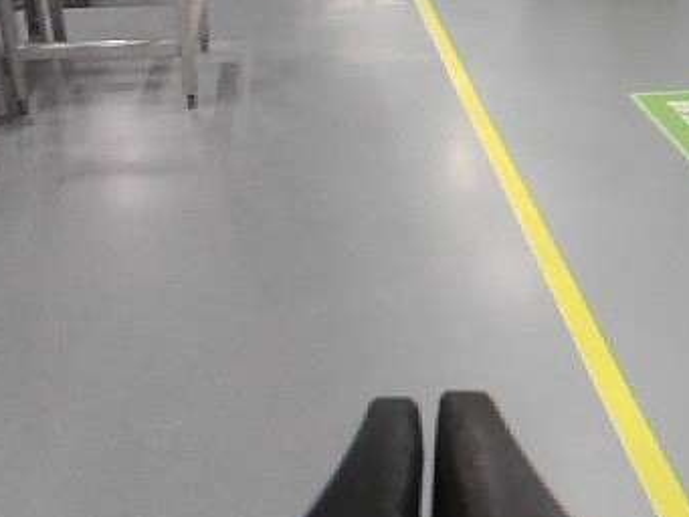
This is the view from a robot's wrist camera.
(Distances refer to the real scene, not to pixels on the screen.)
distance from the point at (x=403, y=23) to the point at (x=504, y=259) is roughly 1.83 meters
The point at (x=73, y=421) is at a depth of 1.65 meters.
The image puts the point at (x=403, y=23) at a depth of 3.69 meters.
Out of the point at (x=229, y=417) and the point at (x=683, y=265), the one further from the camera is the point at (x=683, y=265).
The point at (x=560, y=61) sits 3.25 meters from the camera.
